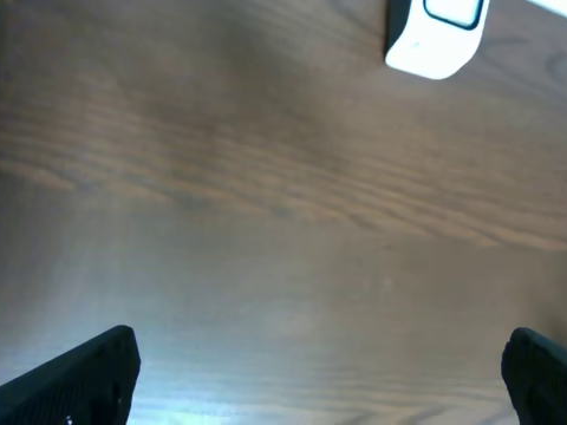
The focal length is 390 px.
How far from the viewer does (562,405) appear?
69 mm

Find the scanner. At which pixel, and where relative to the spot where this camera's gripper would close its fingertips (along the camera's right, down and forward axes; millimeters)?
[436, 28], offset (144, -217, 273)

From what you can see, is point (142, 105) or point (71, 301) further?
point (142, 105)

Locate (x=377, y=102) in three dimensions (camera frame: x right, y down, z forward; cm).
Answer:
(10.3, -12.1, 41.1)

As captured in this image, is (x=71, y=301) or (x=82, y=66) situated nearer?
(x=71, y=301)

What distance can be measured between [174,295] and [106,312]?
0.168 ft

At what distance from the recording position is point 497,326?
420 mm

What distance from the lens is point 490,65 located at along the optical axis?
1.527ft

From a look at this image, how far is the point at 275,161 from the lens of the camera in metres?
0.37

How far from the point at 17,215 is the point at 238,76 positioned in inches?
8.49

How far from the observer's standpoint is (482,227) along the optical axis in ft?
1.41

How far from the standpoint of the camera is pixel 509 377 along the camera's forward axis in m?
0.09

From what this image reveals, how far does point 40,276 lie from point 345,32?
36.5 cm

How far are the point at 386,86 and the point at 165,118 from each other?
23.5 centimetres

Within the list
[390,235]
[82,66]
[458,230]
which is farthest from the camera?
[458,230]

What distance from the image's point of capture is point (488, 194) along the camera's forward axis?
44.0 centimetres

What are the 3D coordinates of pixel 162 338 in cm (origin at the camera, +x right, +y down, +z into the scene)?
(-9.9, 10.3, 32.5)

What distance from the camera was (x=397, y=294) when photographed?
389 mm
